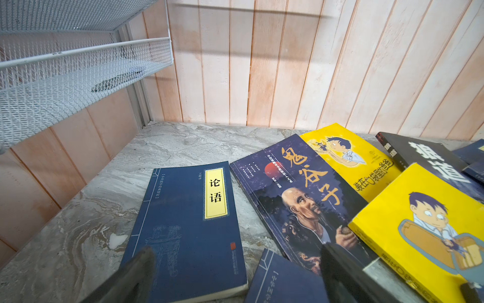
Distance from the fingertips to the yellow cartoon book located at column 421, row 225: 23.8 centimetres.
Measured along the approach axis, the fingertips are short of the navy book located at column 187, row 224 by 9.0 centimetres.
In the photo, the navy book located at column 187, row 224 is found to the left of the gripper.
